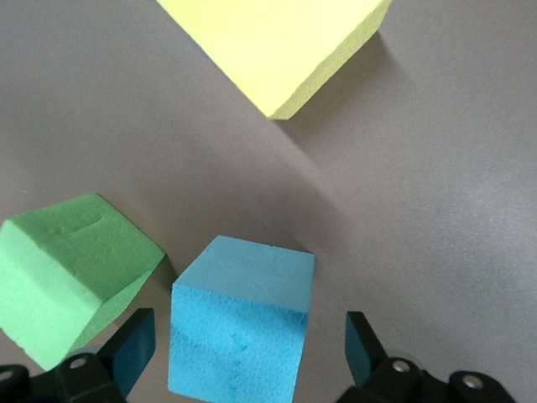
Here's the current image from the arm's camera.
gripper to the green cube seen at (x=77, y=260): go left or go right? left
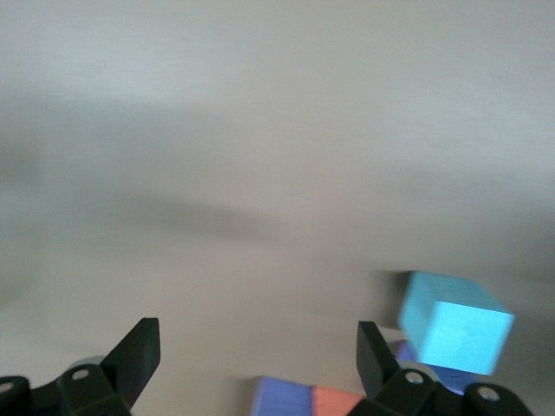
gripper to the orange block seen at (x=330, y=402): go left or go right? right
